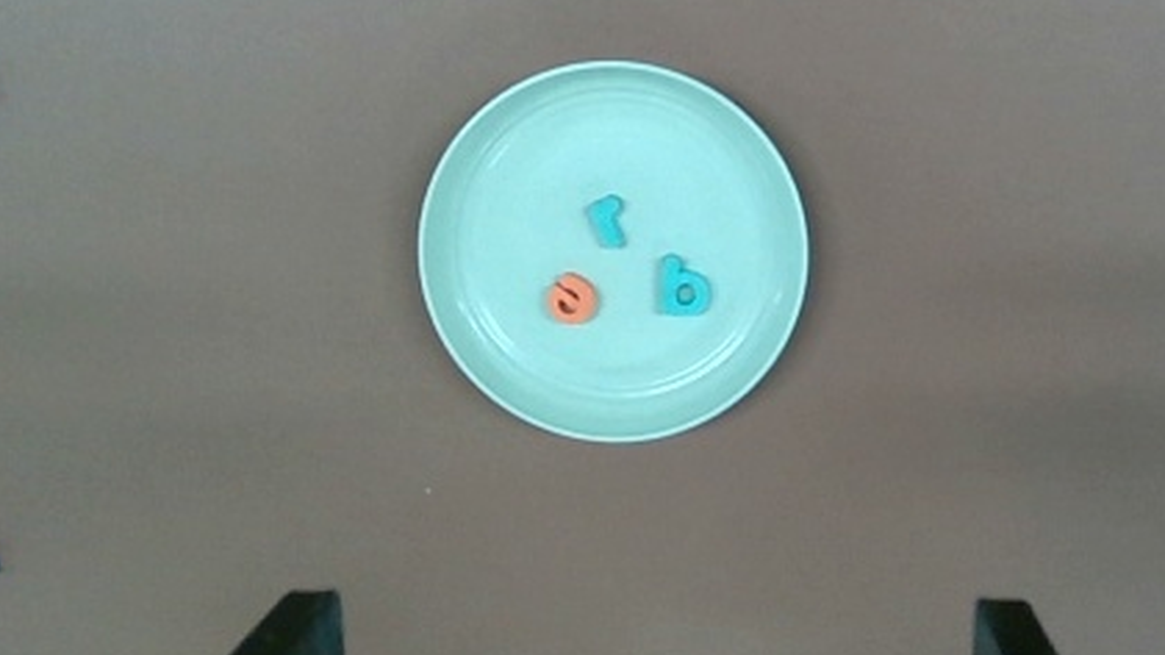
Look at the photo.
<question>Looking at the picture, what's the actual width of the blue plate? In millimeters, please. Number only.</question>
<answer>199</answer>
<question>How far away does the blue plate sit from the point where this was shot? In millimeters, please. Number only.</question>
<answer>564</answer>
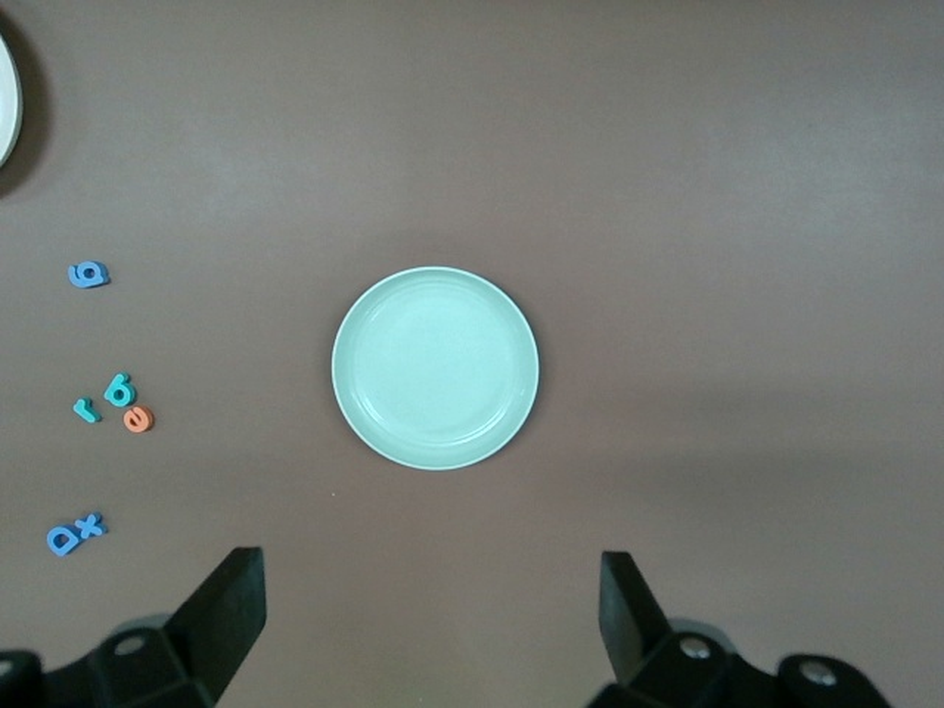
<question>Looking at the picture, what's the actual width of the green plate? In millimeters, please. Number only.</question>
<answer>199</answer>
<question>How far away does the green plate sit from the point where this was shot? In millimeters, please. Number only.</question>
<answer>567</answer>
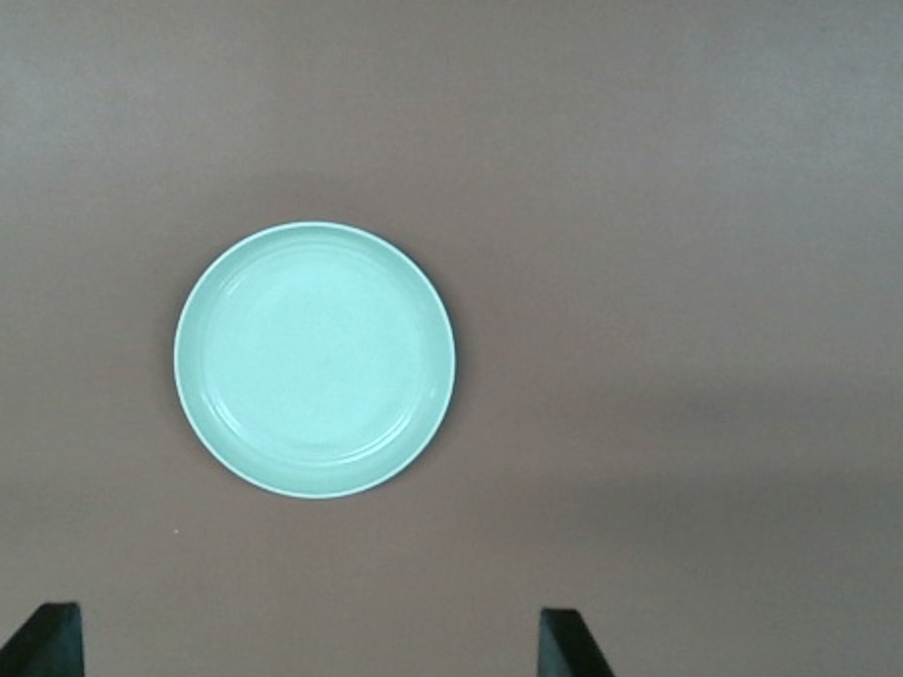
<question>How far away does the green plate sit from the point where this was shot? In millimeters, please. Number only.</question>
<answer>568</answer>
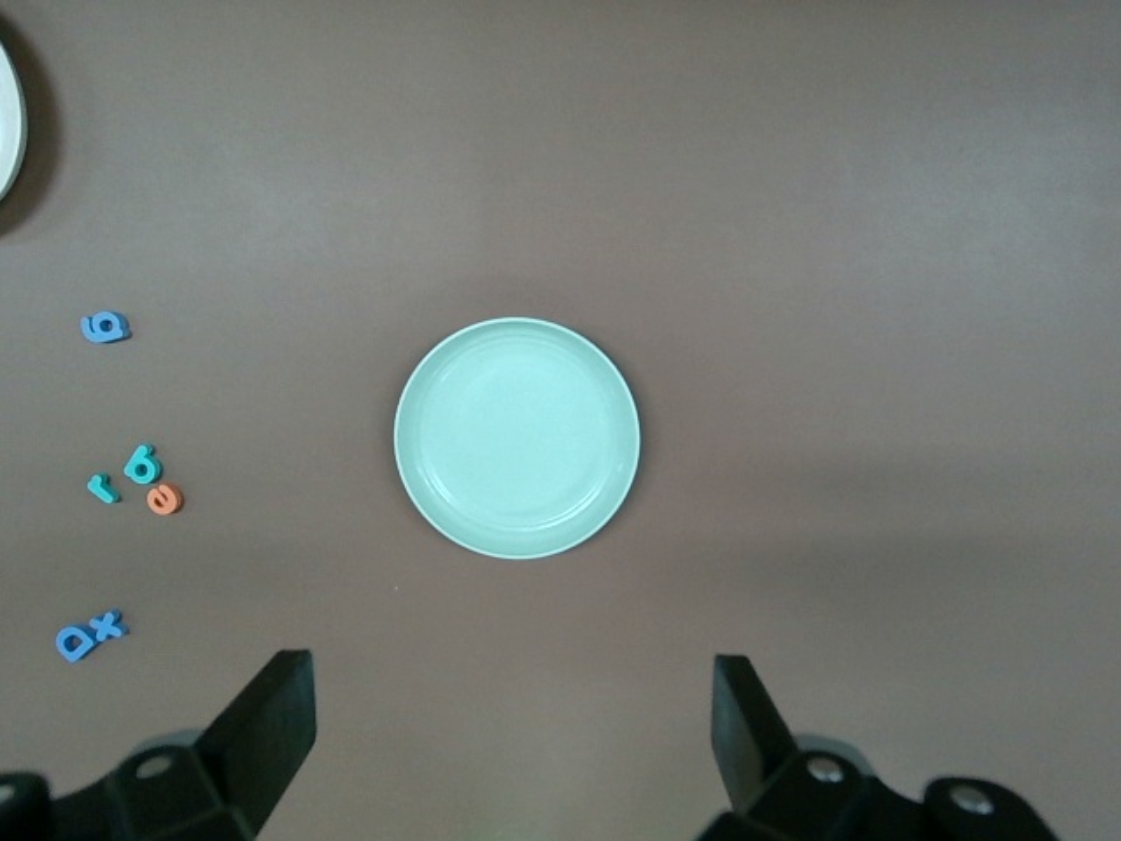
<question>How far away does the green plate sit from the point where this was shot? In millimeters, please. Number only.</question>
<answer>568</answer>
